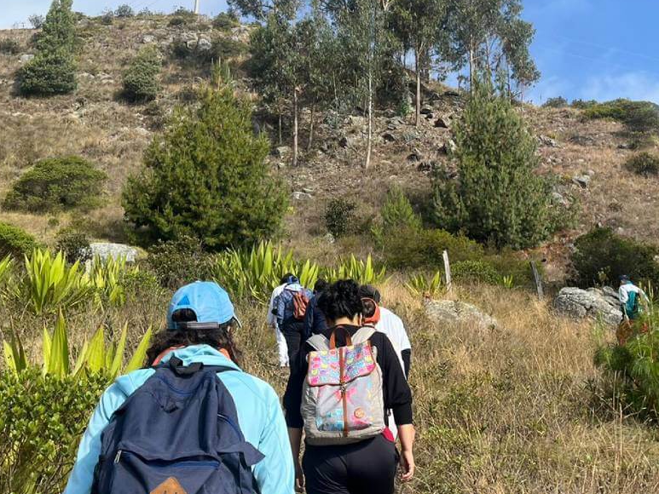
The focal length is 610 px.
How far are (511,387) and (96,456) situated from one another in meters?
4.54

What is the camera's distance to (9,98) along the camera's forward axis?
132 feet

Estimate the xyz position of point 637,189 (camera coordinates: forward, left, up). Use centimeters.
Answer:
(2994, -1540, 288)

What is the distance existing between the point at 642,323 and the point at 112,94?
135 feet

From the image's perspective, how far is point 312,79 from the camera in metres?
34.0

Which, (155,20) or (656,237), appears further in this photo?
(155,20)

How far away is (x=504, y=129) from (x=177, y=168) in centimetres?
1244

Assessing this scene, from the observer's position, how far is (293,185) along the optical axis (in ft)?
104

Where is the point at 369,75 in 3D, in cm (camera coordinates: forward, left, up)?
(3372, -225, 958)

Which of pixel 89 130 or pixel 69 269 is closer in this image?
pixel 69 269

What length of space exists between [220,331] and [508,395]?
389 centimetres

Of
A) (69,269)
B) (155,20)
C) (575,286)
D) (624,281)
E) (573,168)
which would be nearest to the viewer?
(69,269)

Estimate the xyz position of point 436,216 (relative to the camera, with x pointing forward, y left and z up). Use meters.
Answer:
(23.62, -4.21, 1.19)

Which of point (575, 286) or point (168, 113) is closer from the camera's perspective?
point (575, 286)

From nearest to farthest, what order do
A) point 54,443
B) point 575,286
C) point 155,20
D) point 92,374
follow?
point 54,443
point 92,374
point 575,286
point 155,20

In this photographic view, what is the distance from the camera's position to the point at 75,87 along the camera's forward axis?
41.6 metres

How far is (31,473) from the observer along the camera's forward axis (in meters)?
2.68

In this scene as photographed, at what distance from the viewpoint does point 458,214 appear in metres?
22.9

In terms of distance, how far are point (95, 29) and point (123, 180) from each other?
1206 inches

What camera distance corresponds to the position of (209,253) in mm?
17895

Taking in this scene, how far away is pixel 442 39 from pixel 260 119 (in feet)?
41.7

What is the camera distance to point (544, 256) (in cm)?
2224

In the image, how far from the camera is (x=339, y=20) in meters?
34.9
